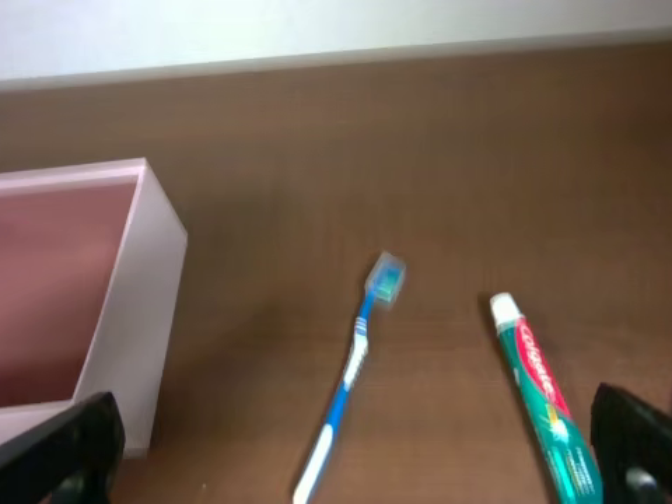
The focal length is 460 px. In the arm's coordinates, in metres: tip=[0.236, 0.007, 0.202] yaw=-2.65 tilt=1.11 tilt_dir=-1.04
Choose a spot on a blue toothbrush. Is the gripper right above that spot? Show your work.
Blue toothbrush: pixel (388, 273)
Where the gripper would land: below the image
Error right in the image ≈ 0.020 m
Error up in the image ≈ 0.182 m
Image right, in the arm's axes = (cos(yaw), sin(yaw)) = (cos(-2.65), sin(-2.65)) = (-0.882, -0.472)
Image up, in the arm's axes = (-sin(yaw), cos(yaw)) = (0.472, -0.882)
Move = error right × image right + error up × image up = 0.020 × (-0.882, -0.472) + 0.182 × (0.472, -0.882) = (0.068, -0.170) m
New position = tip + move = (0.236, 0.007) + (0.068, -0.170) = (0.304, -0.163) m
Distance to move = √(0.068² + (-0.170)²) = 0.183 m
Lined up (within 0.02 m)? 0.183 ≥ 0.02, so no
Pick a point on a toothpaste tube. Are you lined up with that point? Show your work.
Toothpaste tube: pixel (553, 431)
Where the gripper would land: below the image
Error right in the image ≈ 0.115 m
Error up in the image ≈ 0.055 m
Image right, in the arm's axes = (cos(yaw), sin(yaw)) = (cos(-2.65), sin(-2.65)) = (-0.882, -0.472)
Image up, in the arm's axes = (-sin(yaw), cos(yaw)) = (0.472, -0.882)
Move = error right × image right + error up × image up = 0.115 × (-0.882, -0.472) + 0.055 × (0.472, -0.882) = (-0.075, -0.103) m
New position = tip + move = (0.236, 0.007) + (-0.075, -0.103) = (0.161, -0.096) m
Distance to move = √((-0.075)² + (-0.103)²) = 0.127 m
Lined up (within 0.02 m)? 0.127 ≥ 0.02, so no
